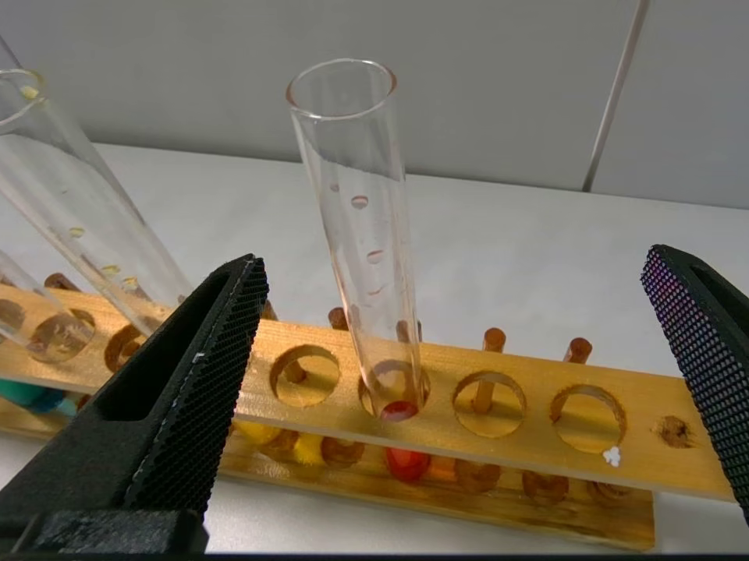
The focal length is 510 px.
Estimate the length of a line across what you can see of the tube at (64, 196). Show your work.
Actual size ≈ 1.8 cm
Edges: (35, 226), (101, 160)
Apparent size = √((101 - 35)² + (226 - 160)²) = 93 px
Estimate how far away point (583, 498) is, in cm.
20.7
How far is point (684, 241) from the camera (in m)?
0.31
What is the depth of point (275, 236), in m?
0.32
